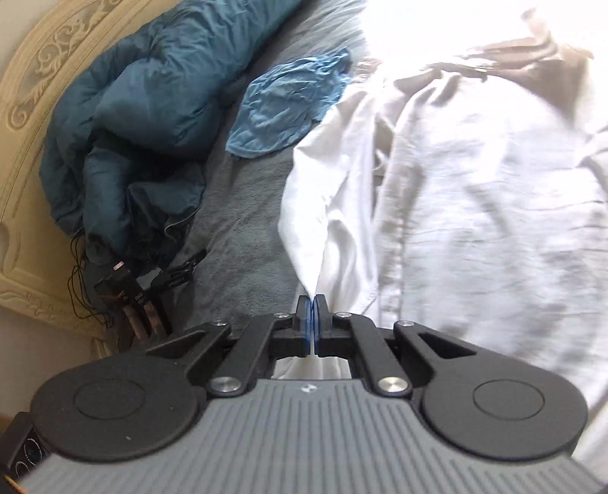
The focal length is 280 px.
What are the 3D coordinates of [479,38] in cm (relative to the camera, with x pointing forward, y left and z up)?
(26.4, -23.8, 28.4)

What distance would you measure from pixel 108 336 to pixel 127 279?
0.476 meters

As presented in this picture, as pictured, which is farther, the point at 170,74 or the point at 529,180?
the point at 170,74

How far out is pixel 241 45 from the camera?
1.845 ft

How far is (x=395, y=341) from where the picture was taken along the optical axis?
8.3 cm

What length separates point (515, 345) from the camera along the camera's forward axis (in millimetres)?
159

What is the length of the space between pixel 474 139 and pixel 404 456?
0.965 ft

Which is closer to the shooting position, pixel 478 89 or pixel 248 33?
pixel 478 89

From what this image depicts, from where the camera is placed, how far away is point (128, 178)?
54.1 centimetres

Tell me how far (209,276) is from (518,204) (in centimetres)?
45.0

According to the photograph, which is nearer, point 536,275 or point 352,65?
point 536,275

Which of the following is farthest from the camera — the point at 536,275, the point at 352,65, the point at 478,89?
the point at 352,65

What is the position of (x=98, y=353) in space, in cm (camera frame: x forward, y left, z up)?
(78.4, 80.8, -43.2)

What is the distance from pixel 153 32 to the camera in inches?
21.85

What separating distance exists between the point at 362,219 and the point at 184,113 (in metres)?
0.478

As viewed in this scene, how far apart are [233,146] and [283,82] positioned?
0.505ft

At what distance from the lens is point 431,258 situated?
236mm

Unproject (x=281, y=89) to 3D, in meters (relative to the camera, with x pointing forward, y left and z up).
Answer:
(0.444, 0.051, 0.267)

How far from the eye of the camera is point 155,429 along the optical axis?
3.9 cm

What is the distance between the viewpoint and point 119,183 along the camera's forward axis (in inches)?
20.67

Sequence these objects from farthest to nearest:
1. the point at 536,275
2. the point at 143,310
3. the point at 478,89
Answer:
the point at 143,310 → the point at 478,89 → the point at 536,275

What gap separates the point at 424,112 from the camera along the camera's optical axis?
286 mm

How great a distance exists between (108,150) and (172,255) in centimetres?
29.9
